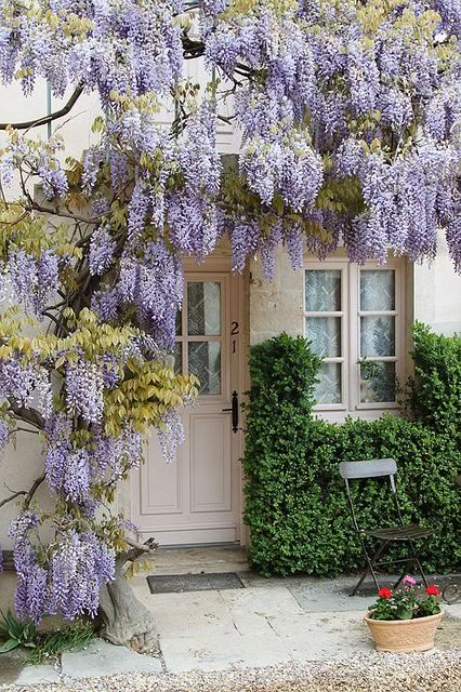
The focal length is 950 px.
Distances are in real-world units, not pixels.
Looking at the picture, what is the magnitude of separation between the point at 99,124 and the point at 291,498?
10.3 ft

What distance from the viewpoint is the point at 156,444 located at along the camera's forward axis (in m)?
7.60

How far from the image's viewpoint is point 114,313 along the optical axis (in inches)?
219

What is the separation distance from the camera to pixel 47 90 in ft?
21.6

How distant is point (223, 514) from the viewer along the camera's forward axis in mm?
7805

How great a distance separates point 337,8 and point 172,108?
5.26 ft

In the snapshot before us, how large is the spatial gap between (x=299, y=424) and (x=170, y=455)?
1.62 m

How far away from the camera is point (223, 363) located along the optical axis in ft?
25.6

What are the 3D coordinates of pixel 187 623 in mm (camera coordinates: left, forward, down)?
(276, 6113, 1793)

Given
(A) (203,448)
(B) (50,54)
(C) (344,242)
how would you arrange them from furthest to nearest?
1. (A) (203,448)
2. (C) (344,242)
3. (B) (50,54)

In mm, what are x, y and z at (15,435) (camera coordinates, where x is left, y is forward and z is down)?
(1458, 6422, 606)

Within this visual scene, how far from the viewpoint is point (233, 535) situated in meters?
7.81

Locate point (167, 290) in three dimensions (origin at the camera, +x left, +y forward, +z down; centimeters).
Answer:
(36, 544, -32)

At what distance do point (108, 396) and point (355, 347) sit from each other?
2.82 m

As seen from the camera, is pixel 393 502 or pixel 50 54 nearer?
pixel 50 54

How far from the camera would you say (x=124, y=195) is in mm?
5625

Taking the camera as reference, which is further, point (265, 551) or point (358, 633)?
point (265, 551)

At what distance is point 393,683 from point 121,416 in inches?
82.4

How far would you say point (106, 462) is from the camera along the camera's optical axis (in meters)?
5.51

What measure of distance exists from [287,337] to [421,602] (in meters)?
2.21

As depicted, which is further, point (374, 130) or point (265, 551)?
point (265, 551)

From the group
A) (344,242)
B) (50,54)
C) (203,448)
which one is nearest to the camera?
(50,54)

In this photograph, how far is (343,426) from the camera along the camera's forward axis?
7.11m
